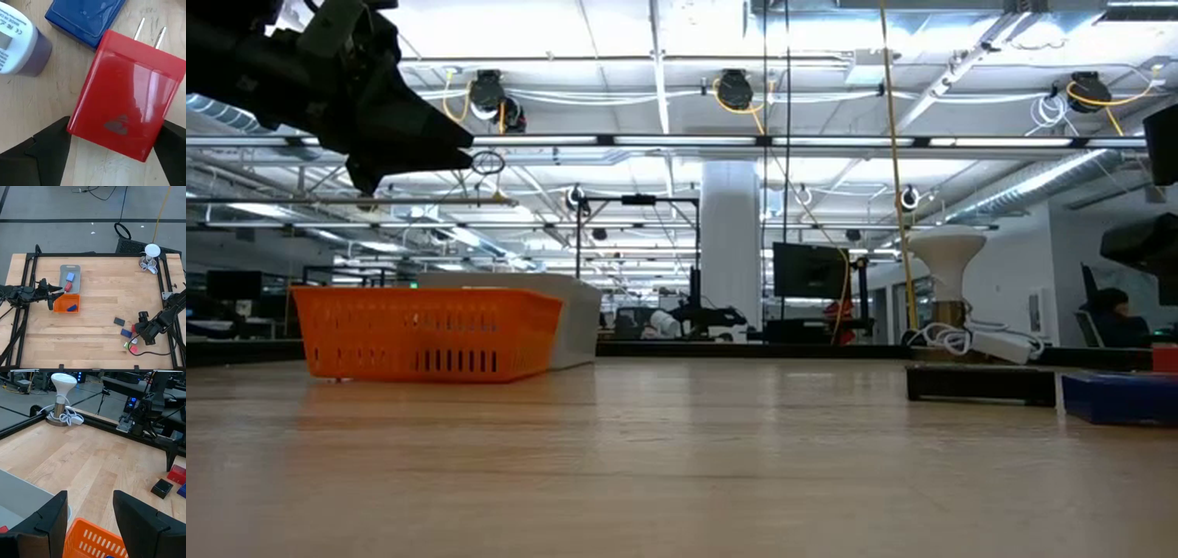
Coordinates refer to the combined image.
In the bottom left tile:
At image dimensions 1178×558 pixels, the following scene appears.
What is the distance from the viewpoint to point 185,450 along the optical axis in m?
0.68

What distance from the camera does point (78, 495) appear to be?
36.0 cm

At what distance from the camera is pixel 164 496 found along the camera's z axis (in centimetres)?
42.0

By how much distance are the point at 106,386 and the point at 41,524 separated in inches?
47.81

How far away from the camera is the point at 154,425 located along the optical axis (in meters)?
0.70

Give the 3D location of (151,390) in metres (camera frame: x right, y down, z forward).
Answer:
(0.206, -0.269, 0.629)

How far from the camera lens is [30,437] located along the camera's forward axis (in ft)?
1.69

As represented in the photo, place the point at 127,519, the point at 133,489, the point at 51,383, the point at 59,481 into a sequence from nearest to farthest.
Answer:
the point at 127,519, the point at 59,481, the point at 133,489, the point at 51,383

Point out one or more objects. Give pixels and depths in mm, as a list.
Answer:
- grey tray (5, 483): 255 mm
- orange tray (88, 540): 244 mm

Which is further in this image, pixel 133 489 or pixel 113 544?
pixel 133 489

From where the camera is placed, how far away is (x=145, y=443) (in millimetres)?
688

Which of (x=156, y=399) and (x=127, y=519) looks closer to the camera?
(x=127, y=519)

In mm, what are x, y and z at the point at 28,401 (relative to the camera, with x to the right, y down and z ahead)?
(-1390, -1367, 3453)

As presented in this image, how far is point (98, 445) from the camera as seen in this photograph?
584mm

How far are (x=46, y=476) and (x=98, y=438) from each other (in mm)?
306

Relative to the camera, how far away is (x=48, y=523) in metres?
0.06

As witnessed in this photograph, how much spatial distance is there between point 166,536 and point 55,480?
34.2 centimetres
